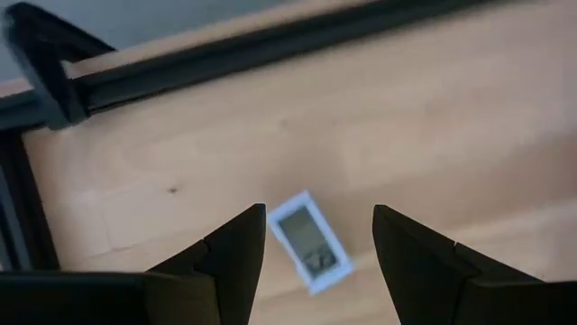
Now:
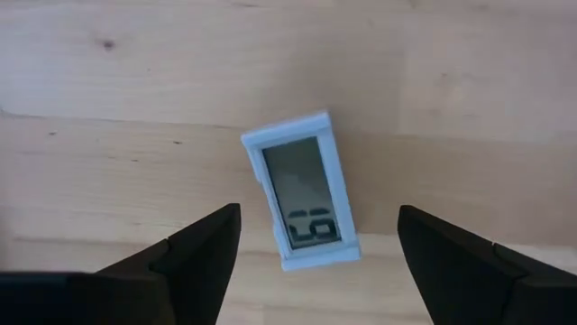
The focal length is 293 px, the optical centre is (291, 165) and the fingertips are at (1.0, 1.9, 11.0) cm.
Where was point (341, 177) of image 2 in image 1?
[327, 225]
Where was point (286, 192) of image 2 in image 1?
[298, 242]
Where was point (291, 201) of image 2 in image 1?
[303, 247]
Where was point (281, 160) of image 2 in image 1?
[290, 224]
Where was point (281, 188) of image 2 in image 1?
[295, 240]
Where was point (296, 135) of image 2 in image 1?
[293, 208]
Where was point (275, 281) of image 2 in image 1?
[307, 308]
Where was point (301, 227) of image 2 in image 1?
[314, 263]
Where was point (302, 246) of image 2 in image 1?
[316, 273]
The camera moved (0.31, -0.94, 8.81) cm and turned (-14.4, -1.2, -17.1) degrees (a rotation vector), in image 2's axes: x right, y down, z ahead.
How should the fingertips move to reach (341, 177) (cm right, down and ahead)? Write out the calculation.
Same point in image 1: (327, 225)
Lens distortion: small
Without the rotation = (327, 225) rotated by (14.4, 1.2, 17.1) degrees = (324, 160)
Disparity in x = 324 - 341 = -17 px
Pixels from centre = 324 - 291 = 33 px
Depth = (focal length * move right - pixels from centre * move ahead) / disparity = (293 * 0.31 - 33 * 8.81) / (-17) = (90.83 - 290.73) / (-17) = -199.9 / (-17) = 11.8 cm
Right of the camera = (x - centre x) * depth / focal length = (341 - 291) * 11.8 / 293 = 2.0 cm
Down from the camera = (y - centre y) * depth / focal length = (177 - 165) * 11.8 / 293 = 0.5 cm
Offset = (right, down, depth) - fingertips = (2.0, 0.5, 11.8) - (1.0, 1.9, 11.0) = (1.0, -1.4, 0.8) cm
If I closed now, would that point be between the fingertips? maybe
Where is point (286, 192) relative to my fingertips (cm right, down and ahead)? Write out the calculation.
Same point in image 1: (298, 242)
Lens distortion: small
Without the rotation = (298, 242) rotated by (14.4, 1.2, 17.1) degrees = (292, 167)
Disparity in y = 167 - 192 = -25 px
Pixels from centre = 167 - 165 = 2 px
Depth = (focal length * move down - pixels from centre * move ahead) / disparity = (293 * (-0.94) - 2 * 8.81) / (-25) = (-275.42 - 17.62) / (-25) = -293.04 / (-25) = 11.7 cm
Right of the camera = (x - centre x) * depth / focal length = (286 - 291) * 11.7 / 293 = -0.2 cm
Down from the camera = (y - centre y) * depth / focal length = (192 - 165) * 11.7 / 293 = 1.1 cm
Offset = (right, down, depth) - fingertips = (-0.2, 1.1, 11.7) - (1.0, 1.9, 11.0) = (-1.2, -0.8, 0.7) cm
If I closed now, would that point be between the fingertips? maybe
